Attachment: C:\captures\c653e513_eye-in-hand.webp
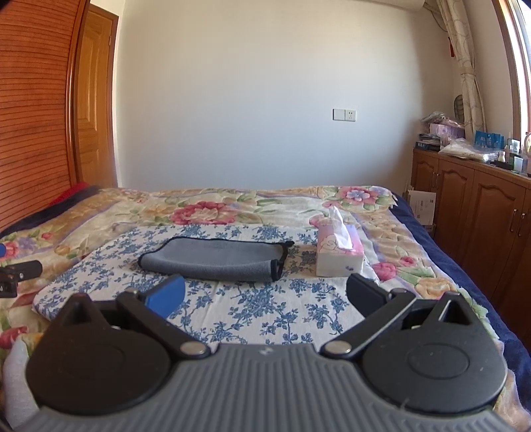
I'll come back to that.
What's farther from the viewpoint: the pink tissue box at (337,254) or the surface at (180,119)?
The surface at (180,119)

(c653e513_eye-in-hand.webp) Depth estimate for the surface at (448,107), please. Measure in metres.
1.43 m

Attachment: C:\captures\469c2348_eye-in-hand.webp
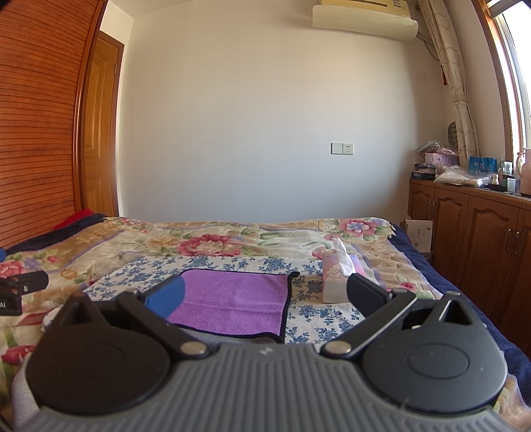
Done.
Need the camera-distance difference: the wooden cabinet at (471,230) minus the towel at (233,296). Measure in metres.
0.45 m

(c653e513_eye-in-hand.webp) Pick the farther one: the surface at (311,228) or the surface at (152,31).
The surface at (152,31)

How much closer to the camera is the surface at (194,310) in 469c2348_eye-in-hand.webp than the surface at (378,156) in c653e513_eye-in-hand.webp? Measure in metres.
1.24 m

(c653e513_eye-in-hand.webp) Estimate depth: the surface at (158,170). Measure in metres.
1.88 m

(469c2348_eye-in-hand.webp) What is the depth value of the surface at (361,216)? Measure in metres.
1.81 m

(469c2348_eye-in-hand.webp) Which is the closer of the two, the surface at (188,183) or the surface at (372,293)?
The surface at (372,293)

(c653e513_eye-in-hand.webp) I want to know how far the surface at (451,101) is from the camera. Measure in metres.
1.41 m

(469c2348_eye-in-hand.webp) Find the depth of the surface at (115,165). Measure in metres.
1.85 m

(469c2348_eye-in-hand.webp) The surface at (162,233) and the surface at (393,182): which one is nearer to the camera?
The surface at (162,233)

